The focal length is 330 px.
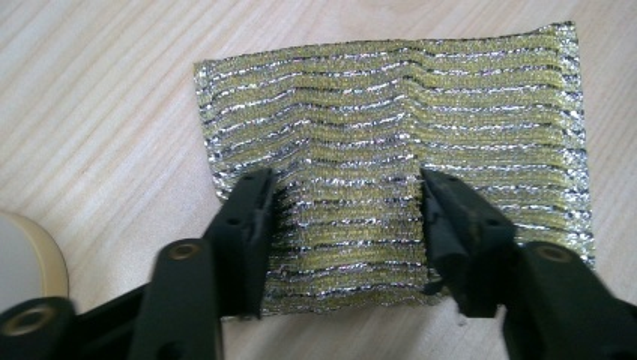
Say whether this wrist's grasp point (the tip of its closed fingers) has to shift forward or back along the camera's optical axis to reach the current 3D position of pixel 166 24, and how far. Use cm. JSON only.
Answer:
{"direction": "forward", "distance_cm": 2.0}

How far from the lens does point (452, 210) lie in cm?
7.8

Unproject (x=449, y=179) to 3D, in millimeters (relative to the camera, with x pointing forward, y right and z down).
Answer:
(89, 36, 0)

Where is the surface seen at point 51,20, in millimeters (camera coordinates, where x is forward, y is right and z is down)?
(136, -112, -67)

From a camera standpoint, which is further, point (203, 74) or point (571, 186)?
point (203, 74)

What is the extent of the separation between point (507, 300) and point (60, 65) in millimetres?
174

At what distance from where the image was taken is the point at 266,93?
103 mm

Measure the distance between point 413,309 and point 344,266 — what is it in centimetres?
3.7

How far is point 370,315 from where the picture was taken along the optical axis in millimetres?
108

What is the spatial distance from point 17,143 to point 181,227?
2.94 inches

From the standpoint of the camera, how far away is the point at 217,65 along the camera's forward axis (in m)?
0.126

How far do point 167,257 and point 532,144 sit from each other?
0.337ft

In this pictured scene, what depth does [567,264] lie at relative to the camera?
6.2 centimetres

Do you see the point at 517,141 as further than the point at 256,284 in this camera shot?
Yes

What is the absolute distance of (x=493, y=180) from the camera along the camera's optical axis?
96 mm

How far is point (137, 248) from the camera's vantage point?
115 mm

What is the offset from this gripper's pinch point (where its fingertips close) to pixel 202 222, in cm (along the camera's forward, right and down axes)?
(0.2, -5.1, 0.8)

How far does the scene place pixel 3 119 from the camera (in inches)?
5.02

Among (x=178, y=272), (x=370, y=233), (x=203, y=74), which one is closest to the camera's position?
(x=178, y=272)

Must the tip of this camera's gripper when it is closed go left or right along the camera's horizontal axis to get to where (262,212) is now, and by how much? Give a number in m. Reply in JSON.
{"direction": "left", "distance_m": 0.023}

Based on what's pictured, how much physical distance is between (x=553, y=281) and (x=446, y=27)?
0.107 m

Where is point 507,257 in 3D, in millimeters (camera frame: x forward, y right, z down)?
(68, 40, 16)

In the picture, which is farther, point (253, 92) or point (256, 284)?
point (253, 92)

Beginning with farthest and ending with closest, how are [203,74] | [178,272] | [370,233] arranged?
[203,74] → [370,233] → [178,272]

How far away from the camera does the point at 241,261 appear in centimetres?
7.0

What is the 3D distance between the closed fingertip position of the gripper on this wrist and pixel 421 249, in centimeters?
3.3

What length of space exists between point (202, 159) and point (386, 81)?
0.071 meters
